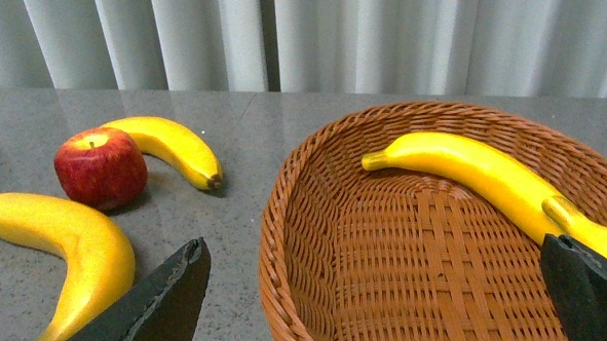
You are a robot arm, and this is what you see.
I need to move sideways to line up with the wicker basket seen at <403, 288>, and the move is 1.7 inches to the right.
The left-right offset of the banana seen at <162, 139> with respect to the end effector is 7.1 inches to the left.
Seen from the wrist camera, the apple is offset from the fingertips by 7.9 inches to the left.
In my own camera frame, to point at the wicker basket I have to go down.
The wicker basket has a depth from the camera of 11.0 inches.
The gripper's remaining advance to be level with the apple is 8.4 inches.
